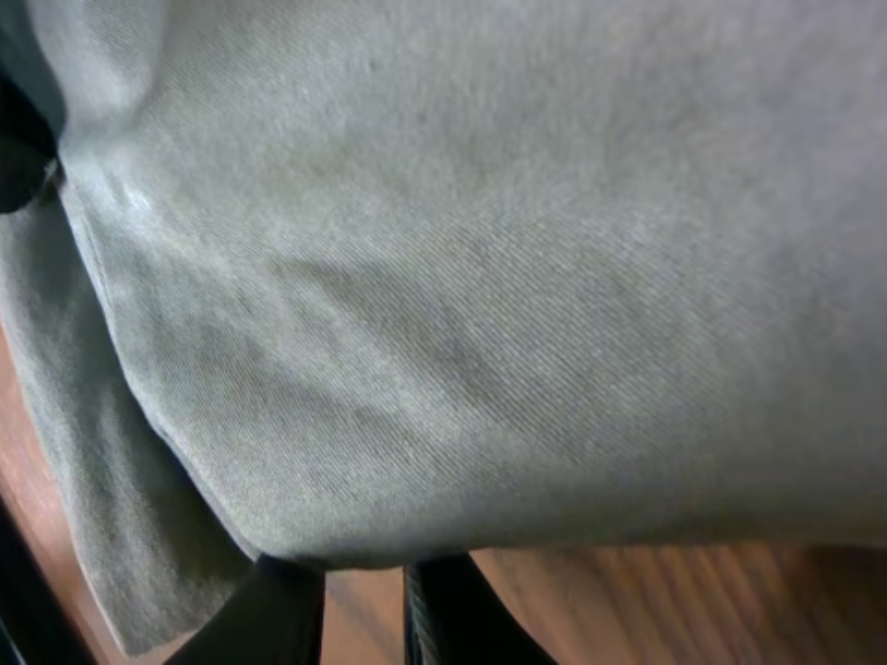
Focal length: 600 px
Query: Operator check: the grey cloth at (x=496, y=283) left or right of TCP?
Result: right
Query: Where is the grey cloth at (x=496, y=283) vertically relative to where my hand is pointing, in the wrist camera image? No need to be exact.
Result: up by 5 centimeters
